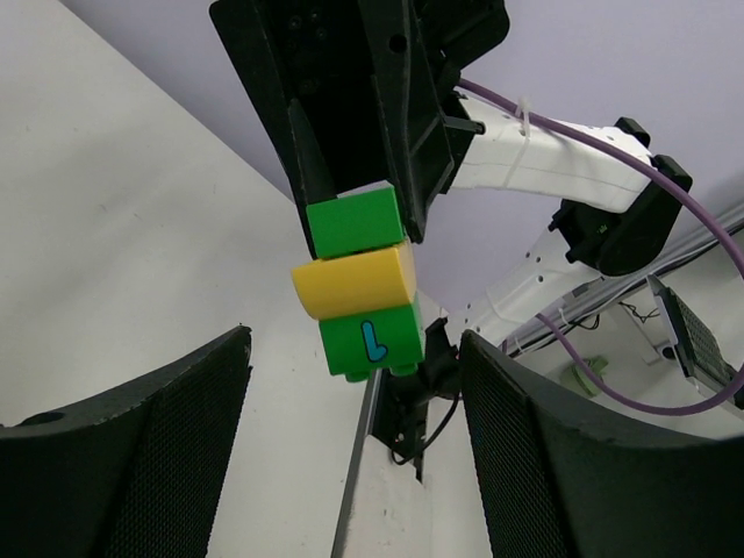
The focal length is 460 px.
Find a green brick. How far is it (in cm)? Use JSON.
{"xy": [352, 223], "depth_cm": 15.9}
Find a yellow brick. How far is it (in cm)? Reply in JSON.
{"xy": [367, 281], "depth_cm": 13.7}
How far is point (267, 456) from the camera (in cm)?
47.3
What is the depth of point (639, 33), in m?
0.618
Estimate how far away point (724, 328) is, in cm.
79.6
